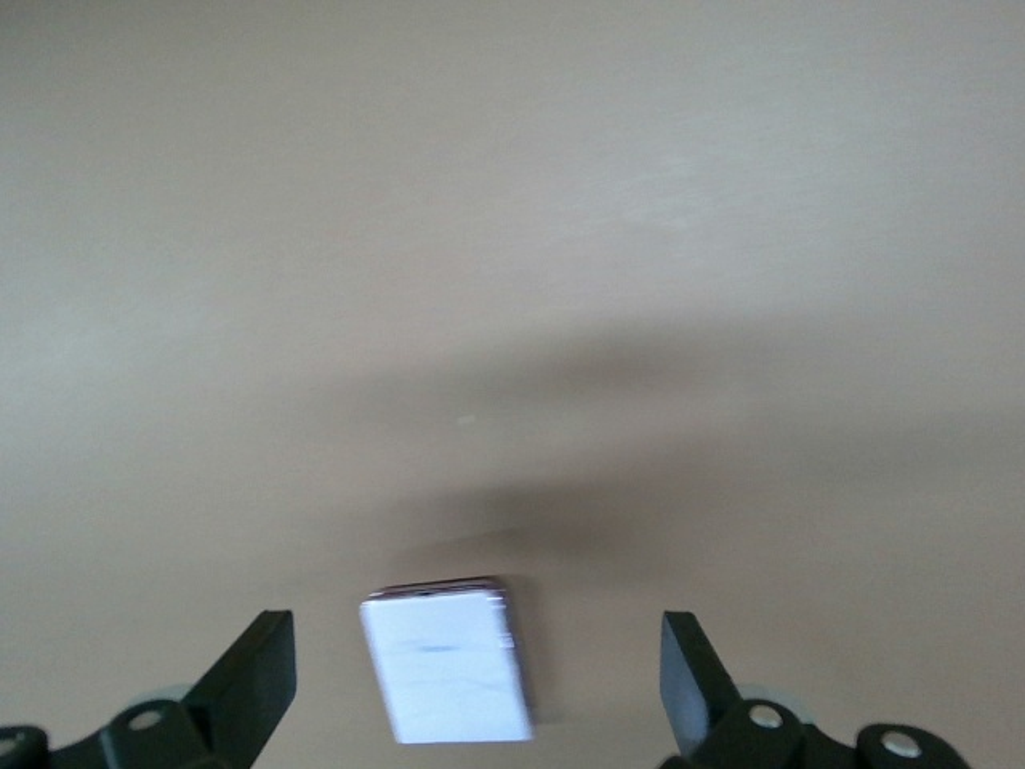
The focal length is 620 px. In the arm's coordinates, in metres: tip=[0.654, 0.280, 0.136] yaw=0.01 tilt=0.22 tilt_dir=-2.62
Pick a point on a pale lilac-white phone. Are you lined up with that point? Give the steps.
Pale lilac-white phone: pixel (447, 664)
Going straight down, the gripper lands at: (553, 462)
Gap right in the picture ≈ -0.052 m
Gap up in the picture ≈ -0.103 m
Picture right, in the arm's axes = (cos(yaw), sin(yaw)) = (cos(0.01), sin(0.01)) = (1.000, 0.010)
Picture up, in the arm's axes = (-sin(yaw), cos(yaw)) = (-0.010, 1.000)
Move = gap right × picture right + gap up × picture up = -0.052 × (1.000, 0.010) + (-0.103) × (-0.010, 1.000) = (-0.051, -0.104) m
Target = tip + move = (0.654, 0.280) + (-0.051, -0.104) = (0.603, 0.176) m
Distance to move = √((-0.051)² + (-0.104)²) = 0.116 m
Lined up (within 0.02 m)? 0.116 ≥ 0.02, so no
